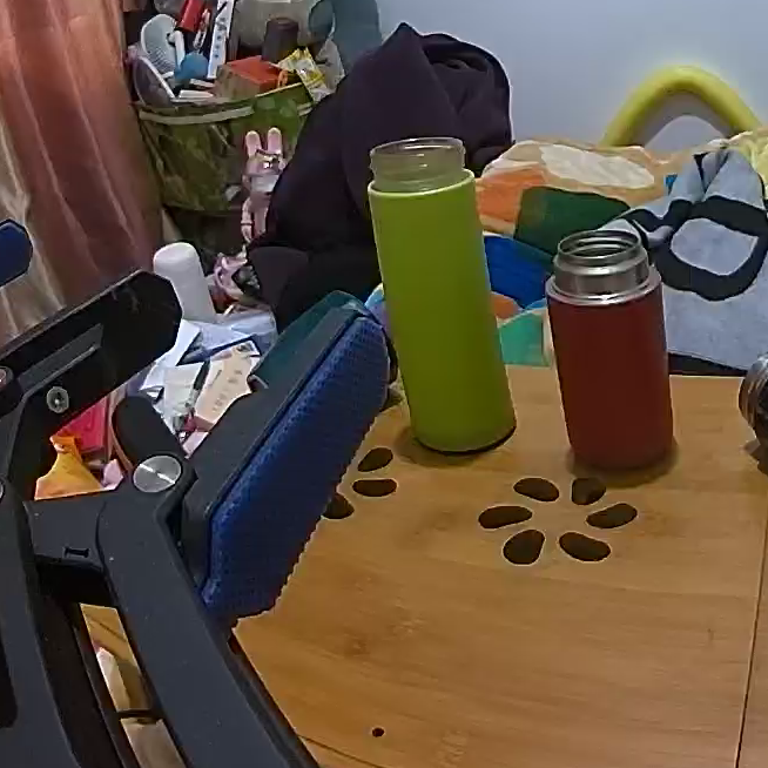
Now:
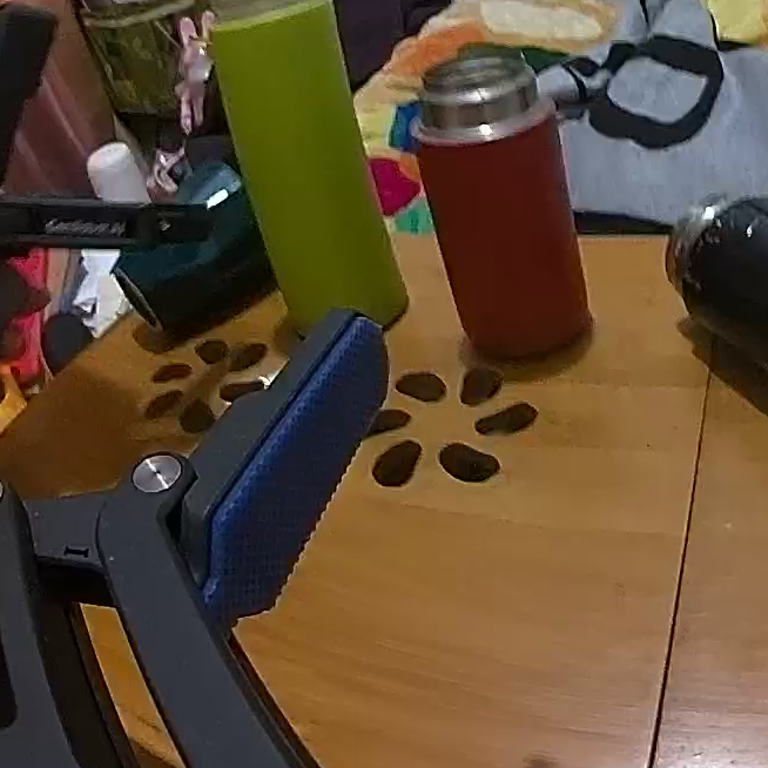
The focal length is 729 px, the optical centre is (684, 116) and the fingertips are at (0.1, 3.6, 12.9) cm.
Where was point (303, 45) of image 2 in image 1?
[451, 216]
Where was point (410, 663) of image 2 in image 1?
[547, 689]
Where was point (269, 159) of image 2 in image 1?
[412, 309]
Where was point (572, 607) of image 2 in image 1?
[674, 647]
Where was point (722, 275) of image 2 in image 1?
out of view
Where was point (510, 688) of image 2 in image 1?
[626, 703]
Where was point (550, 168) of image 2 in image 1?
[653, 326]
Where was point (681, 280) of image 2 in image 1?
[753, 413]
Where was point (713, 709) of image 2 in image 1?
out of view
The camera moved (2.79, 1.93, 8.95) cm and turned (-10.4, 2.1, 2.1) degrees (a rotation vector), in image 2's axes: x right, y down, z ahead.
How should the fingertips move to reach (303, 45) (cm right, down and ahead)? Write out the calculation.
In image 1: (451, 216)
Lens distortion: too large to triangulate
Estimated depth ≈ 27.9 cm
Right of the camera ≈ -16.2 cm
Down from the camera ≈ -3.1 cm
Offset = (right, down, depth) − fingertips = (-16.2, -3.1, 27.9) − (0.1, 3.6, 12.9) = (-16.3, -6.7, 15.0) cm
Between the fingers? no
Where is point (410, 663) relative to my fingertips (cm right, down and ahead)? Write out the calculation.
In image 1: (547, 689)
Lens distortion: too large to triangulate
Estimated depth ≈ 16.0 cm
Right of the camera ≈ -8.2 cm
Down from the camera ≈ 16.4 cm
Offset = (right, down, depth) − fingertips = (-8.2, 16.4, 16.0) − (0.1, 3.6, 12.9) = (-8.3, 12.8, 3.1) cm
Between the fingers? no
